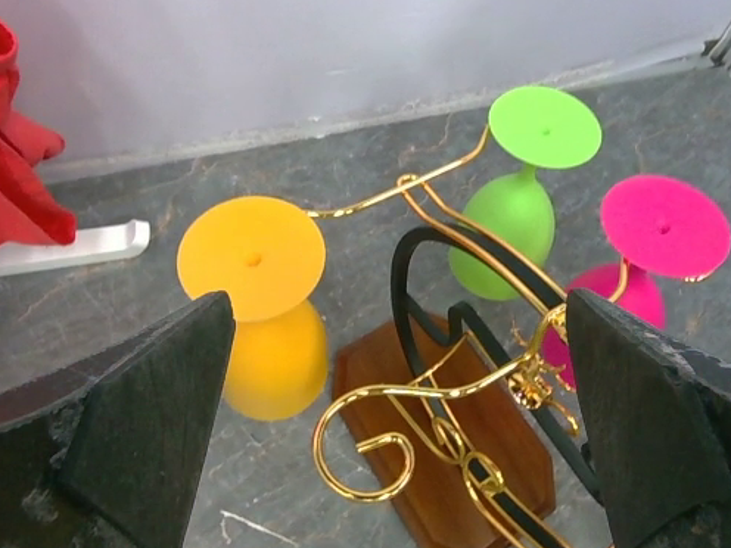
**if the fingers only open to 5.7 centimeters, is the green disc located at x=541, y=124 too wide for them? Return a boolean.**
true

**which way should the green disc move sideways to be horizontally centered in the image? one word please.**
left

